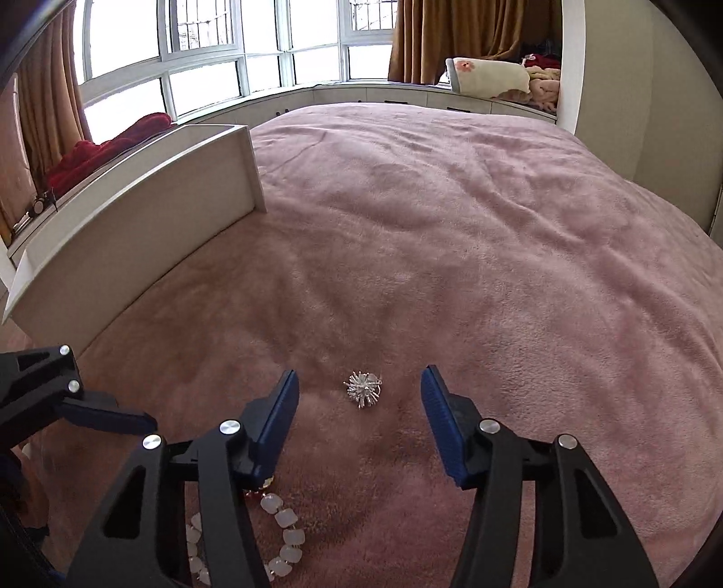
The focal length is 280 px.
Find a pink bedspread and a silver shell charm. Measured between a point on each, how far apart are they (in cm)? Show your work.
Pink bedspread: pixel (480, 248), depth ≈ 20.5 cm
Silver shell charm: pixel (362, 386), depth ≈ 14.3 cm
Difference across the image ≈ 12.9 cm
Depth difference = 20.5 - 14.3 = 6.2 cm
Straight-line distance = √(difference across the image² + depth difference²) = √(12.9² + 6.2²) = 14.3 cm
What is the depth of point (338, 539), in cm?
9.2
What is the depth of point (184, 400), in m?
0.14
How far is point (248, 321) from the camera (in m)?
0.17
